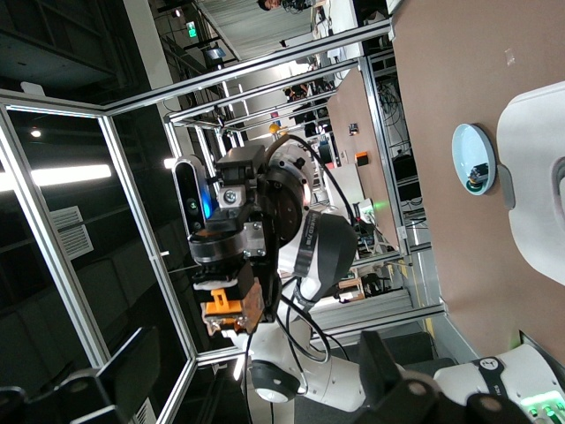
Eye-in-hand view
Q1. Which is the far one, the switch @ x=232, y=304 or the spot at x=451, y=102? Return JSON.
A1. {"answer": "spot at x=451, y=102"}

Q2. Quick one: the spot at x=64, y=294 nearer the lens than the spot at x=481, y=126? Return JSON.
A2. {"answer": false}

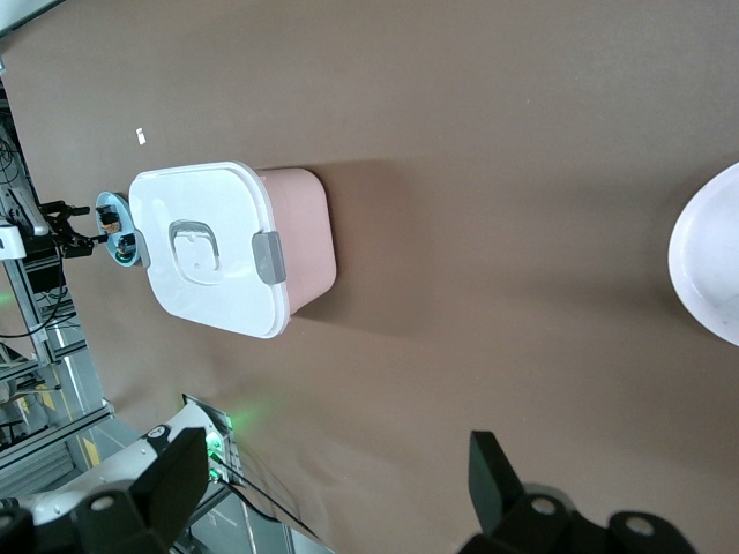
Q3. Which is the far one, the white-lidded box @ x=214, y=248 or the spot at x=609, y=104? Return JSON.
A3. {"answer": "white-lidded box @ x=214, y=248"}

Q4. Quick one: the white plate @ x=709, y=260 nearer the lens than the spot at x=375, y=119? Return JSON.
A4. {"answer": true}

